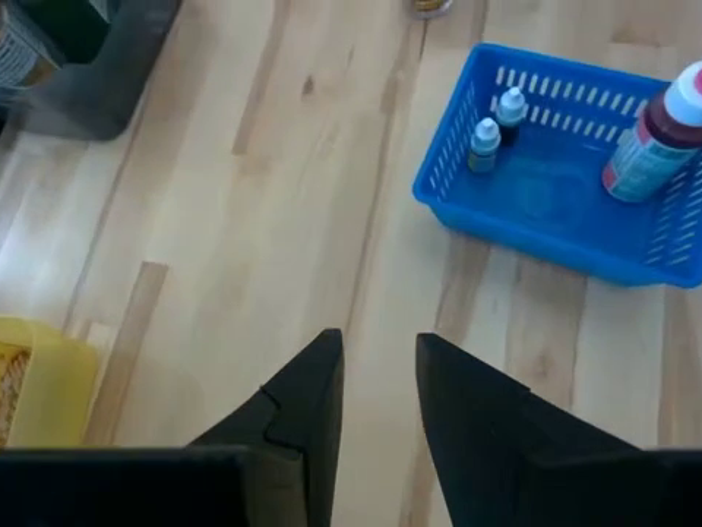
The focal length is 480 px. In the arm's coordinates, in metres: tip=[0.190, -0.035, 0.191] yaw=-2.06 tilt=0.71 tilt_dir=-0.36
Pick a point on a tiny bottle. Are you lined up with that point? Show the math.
Tiny bottle: at (486, 136)
Where the gripper would land if lowered straight down: (389, 408)
Error right in the picture ≈ 0.066 m
Error up in the picture ≈ 0.154 m
Picture right, in the arm's axes = (cos(yaw), sin(yaw)) = (cos(-2.06), sin(-2.06)) = (-0.470, -0.883)
Picture up, in the arm's axes = (-sin(yaw), cos(yaw)) = (0.883, -0.470)
Move = error right × picture right + error up × picture up = 0.066 × (-0.470, -0.883) + 0.154 × (0.883, -0.470) = (0.105, -0.131) m
Target = tip + move = (0.190, -0.035) + (0.105, -0.131) = (0.295, -0.166) m
Length of the move = √(0.105² + (-0.131)²) = 0.168 m
Lined up (within 0.02 m)? 0.168 ≥ 0.02, so no
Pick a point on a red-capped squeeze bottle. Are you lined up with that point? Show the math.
Red-capped squeeze bottle: at (685, 116)
Where the gripper would land if lowered straight down: (389, 408)
Error right in the picture ≈ 0.146 m
Error up in the picture ≈ 0.123 m
Picture right, in the arm's axes = (cos(yaw), sin(yaw)) = (cos(-2.06), sin(-2.06)) = (-0.470, -0.883)
Picture up, in the arm's axes = (-sin(yaw), cos(yaw)) = (0.883, -0.470)
Move = error right × picture right + error up × picture up = 0.146 × (-0.470, -0.883) + 0.123 × (0.883, -0.470) = (0.040, -0.187) m
Target = tip + move = (0.190, -0.035) + (0.040, -0.187) = (0.230, -0.222) m
Length of the move = √(0.040² + (-0.187)²) = 0.191 m
Lined up (within 0.02 m)? 0.191 ≥ 0.02, so no
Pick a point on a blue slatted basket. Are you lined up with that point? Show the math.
Blue slatted basket: at (538, 205)
Where the gripper would land if lowered straight down: (389, 408)
Error right in the picture ≈ 0.105 m
Error up in the picture ≈ 0.126 m
Picture right, in the arm's axes = (cos(yaw), sin(yaw)) = (cos(-2.06), sin(-2.06)) = (-0.470, -0.883)
Picture up, in the arm's axes = (-sin(yaw), cos(yaw)) = (0.883, -0.470)
Move = error right × picture right + error up × picture up = 0.105 × (-0.470, -0.883) + 0.126 × (0.883, -0.470) = (0.062, -0.152) m
Target = tip + move = (0.190, -0.035) + (0.062, -0.152) = (0.252, -0.187) m
Length of the move = √(0.062² + (-0.152)²) = 0.164 m
Lined up (within 0.02 m)? 0.164 ≥ 0.02, so no
